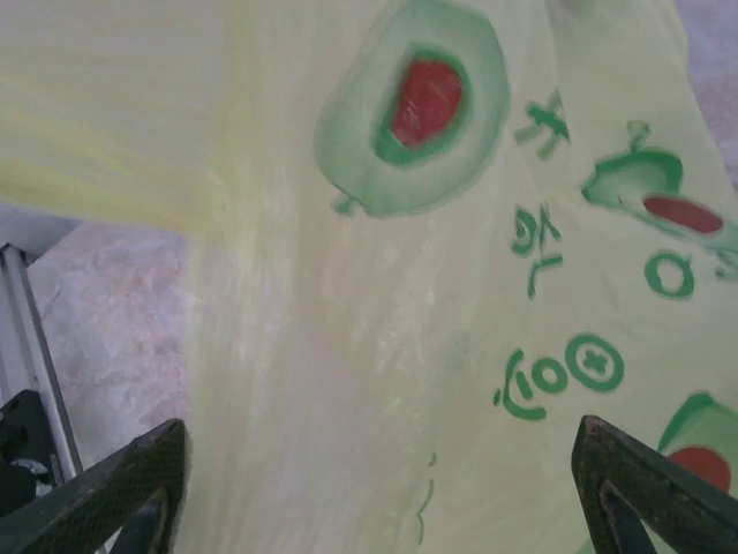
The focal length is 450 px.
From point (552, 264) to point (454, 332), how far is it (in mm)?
84

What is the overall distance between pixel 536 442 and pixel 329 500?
133 millimetres

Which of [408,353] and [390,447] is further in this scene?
[408,353]

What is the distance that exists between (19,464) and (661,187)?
1.743ft

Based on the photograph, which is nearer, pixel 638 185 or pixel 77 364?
pixel 638 185

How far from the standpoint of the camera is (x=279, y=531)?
11.34 inches

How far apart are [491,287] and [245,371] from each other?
0.636ft

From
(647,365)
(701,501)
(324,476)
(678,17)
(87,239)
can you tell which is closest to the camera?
(701,501)

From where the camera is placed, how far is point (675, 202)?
30.8 centimetres

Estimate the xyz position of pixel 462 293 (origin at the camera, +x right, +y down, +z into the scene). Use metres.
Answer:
(0.064, 0.011, 0.322)

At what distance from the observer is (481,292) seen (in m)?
0.32

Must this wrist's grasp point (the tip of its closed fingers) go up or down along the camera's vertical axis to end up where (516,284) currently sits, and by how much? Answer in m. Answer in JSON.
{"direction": "up", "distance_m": 0.030}

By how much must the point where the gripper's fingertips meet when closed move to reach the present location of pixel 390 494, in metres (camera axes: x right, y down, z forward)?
(0.008, 0.098, 0.180)

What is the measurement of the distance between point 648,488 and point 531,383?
22.1 cm

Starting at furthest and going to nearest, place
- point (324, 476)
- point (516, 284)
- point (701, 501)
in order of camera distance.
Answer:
point (516, 284), point (324, 476), point (701, 501)

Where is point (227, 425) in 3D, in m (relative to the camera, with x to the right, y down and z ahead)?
(-0.107, 0.108, 0.329)

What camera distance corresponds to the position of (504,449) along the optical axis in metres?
0.27

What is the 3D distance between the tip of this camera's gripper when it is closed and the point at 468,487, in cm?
19.7

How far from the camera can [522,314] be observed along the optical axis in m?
0.30

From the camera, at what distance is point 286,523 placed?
28.8 centimetres

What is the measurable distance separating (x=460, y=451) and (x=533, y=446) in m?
0.04

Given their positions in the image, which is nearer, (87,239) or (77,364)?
(77,364)

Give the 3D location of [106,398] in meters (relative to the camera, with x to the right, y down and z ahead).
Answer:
(-0.225, 0.102, 0.377)

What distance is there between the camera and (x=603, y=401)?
0.26 m

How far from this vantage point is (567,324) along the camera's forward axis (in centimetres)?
28.9

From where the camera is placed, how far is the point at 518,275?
31.8 cm

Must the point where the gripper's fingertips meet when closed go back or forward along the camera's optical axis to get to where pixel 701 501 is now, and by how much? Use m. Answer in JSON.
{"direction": "back", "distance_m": 0.035}
